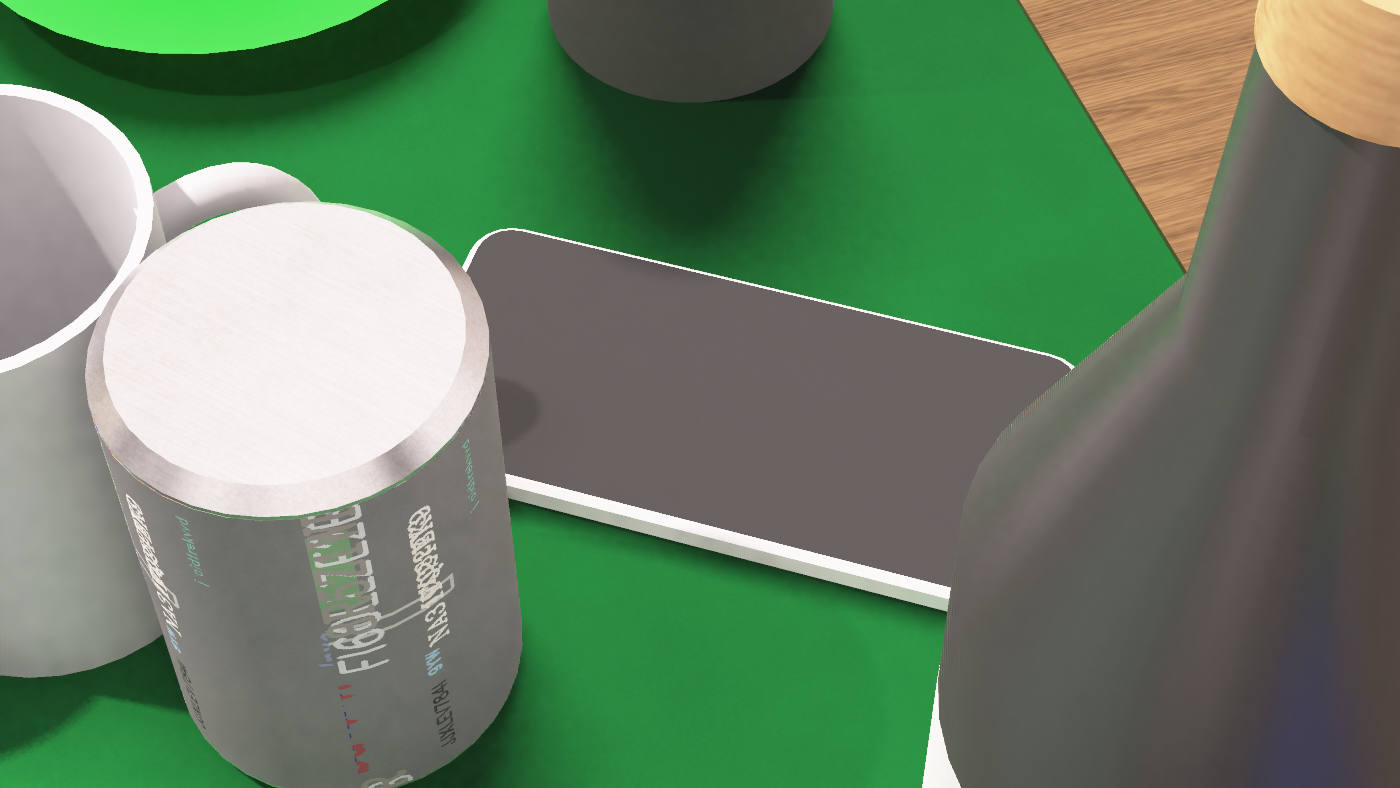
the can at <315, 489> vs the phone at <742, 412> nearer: The can
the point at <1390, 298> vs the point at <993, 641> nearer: The point at <1390, 298>
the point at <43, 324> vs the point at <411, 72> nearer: The point at <43, 324>
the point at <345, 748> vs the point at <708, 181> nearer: The point at <345, 748>
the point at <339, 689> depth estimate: 49 centimetres
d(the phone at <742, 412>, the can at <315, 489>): 16 centimetres
